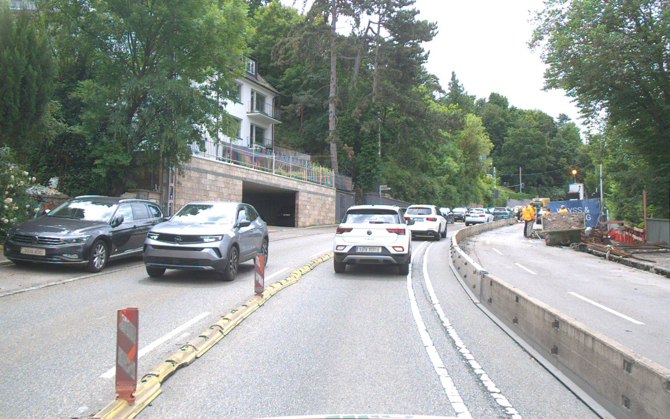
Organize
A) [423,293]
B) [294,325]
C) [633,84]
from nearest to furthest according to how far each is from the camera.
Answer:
[294,325] < [423,293] < [633,84]

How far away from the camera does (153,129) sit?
63.8 ft

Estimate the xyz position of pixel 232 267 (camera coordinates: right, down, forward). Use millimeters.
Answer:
(-2203, 1194, 11478)

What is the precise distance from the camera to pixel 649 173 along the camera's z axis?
82.6 feet

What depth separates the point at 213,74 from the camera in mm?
21568

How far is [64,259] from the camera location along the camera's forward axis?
10.9 m

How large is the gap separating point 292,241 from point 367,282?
484 inches

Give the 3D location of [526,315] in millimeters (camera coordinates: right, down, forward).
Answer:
(2253, 1256, 6811)

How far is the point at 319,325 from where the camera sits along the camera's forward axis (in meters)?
7.29

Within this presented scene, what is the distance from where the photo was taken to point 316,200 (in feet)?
122

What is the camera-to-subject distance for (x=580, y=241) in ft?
82.7

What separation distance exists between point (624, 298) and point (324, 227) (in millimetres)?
26672

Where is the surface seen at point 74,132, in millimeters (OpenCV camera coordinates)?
(-8852, -2328, 18746)

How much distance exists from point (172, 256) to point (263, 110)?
128ft

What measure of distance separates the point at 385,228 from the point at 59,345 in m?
7.55

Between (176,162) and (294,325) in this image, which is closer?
(294,325)

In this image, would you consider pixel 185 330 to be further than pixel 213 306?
No

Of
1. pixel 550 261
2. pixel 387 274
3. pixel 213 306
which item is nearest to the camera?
pixel 213 306

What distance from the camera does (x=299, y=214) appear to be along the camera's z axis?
35.0 m

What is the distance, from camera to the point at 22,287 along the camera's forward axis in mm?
9231

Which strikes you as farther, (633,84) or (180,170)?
(633,84)

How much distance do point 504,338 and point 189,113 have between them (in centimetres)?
1733

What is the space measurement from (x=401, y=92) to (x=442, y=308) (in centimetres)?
4357
